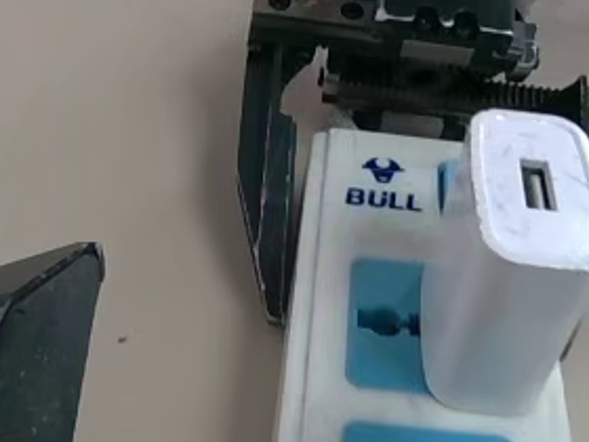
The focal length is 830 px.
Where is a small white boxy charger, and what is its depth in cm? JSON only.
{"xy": [520, 255], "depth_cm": 12.9}
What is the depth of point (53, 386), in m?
0.09
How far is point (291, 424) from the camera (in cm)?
15.7
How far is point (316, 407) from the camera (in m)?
0.16
